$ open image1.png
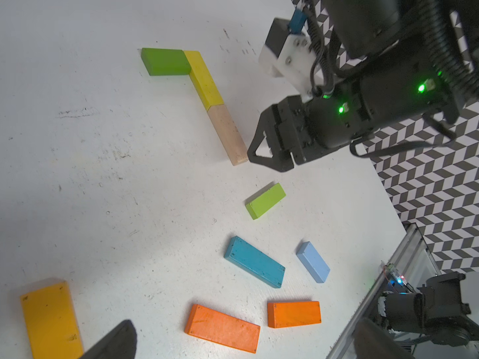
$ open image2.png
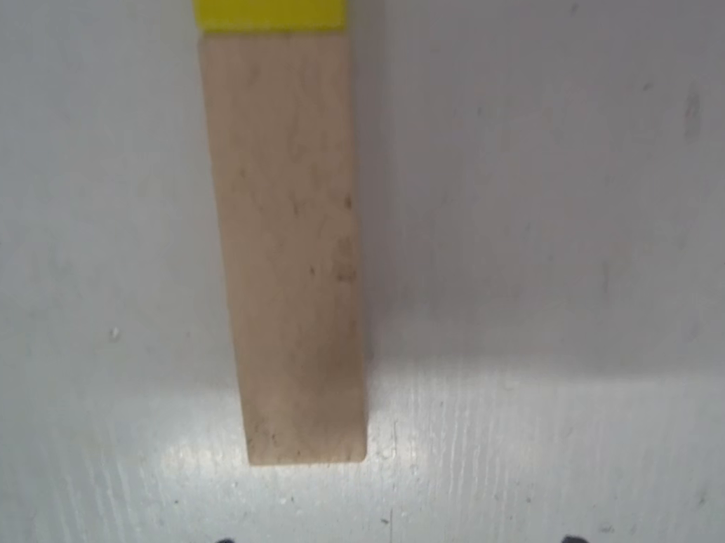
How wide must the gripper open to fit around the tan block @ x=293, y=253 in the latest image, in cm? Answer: About 2.9 centimeters.
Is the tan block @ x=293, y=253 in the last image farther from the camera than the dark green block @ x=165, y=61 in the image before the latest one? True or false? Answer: False.
